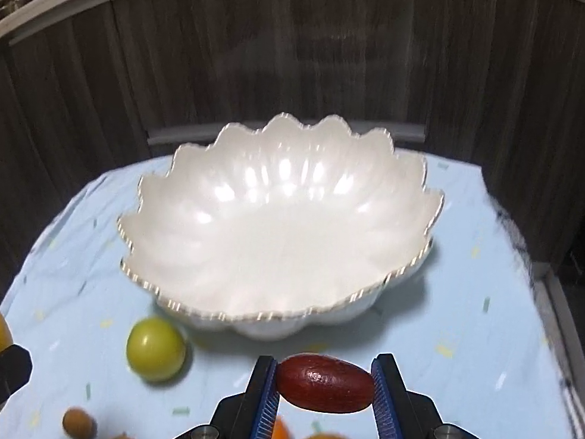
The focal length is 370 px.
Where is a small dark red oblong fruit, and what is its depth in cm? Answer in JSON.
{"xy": [313, 381], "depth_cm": 11.0}
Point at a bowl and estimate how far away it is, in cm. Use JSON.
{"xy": [281, 228], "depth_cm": 36.4}
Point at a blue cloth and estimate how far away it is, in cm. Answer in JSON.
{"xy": [462, 330], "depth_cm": 27.4}
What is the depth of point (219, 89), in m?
0.617
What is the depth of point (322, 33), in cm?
52.7
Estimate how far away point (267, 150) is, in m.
0.405
